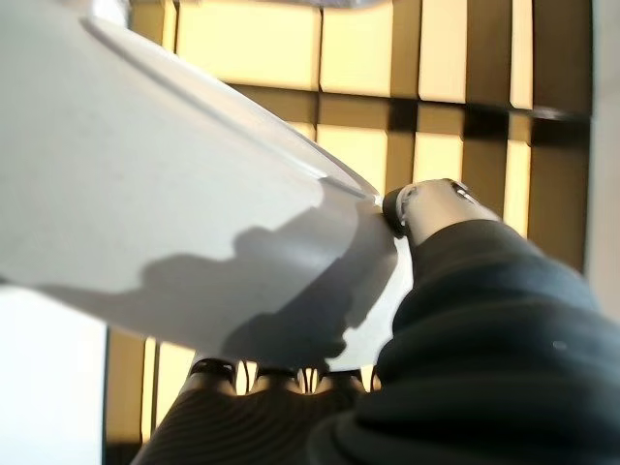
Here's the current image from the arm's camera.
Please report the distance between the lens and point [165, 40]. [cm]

~47.9 centimetres

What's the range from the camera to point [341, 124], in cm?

~54.1 centimetres

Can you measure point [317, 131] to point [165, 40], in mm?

~284 millimetres

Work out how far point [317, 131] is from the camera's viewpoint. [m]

~0.542 metres

